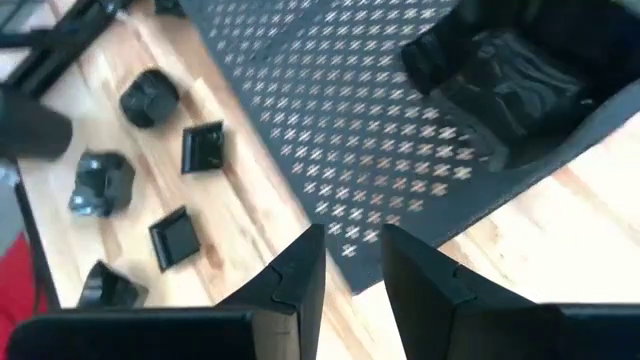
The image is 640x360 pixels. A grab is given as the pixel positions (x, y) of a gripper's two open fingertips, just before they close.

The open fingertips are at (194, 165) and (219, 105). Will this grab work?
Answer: No

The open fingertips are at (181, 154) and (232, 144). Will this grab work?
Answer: Yes

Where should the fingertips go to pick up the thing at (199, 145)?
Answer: [[180, 152], [234, 140]]

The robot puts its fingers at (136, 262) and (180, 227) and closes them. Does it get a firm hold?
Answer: No

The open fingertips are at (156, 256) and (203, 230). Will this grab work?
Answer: Yes

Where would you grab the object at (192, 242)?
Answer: [[165, 211], [176, 278]]

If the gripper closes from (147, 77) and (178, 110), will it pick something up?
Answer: Yes

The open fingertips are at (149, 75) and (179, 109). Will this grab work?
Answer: Yes

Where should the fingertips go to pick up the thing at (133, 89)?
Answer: [[142, 133], [182, 86]]

